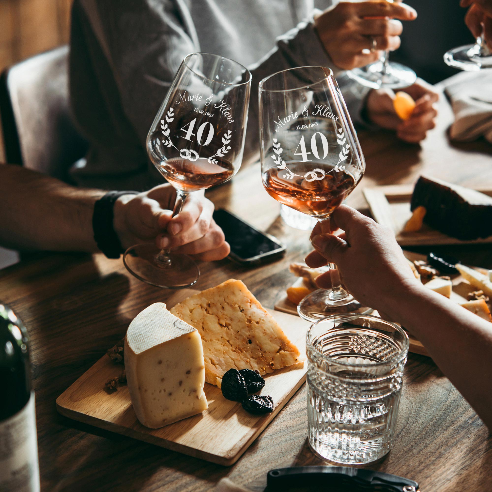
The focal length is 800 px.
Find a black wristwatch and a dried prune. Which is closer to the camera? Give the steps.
Black wristwatch: pixel (106, 224), depth ≈ 83.0 cm
Dried prune: pixel (233, 385), depth ≈ 63.0 cm
Depths: 63.0 < 83.0
Answer: dried prune
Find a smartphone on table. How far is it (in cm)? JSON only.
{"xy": [247, 240], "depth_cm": 84.0}
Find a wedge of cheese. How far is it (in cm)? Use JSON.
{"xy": [235, 331], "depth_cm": 68.0}
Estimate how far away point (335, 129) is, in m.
0.635
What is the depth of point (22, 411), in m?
0.491
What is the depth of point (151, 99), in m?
0.993
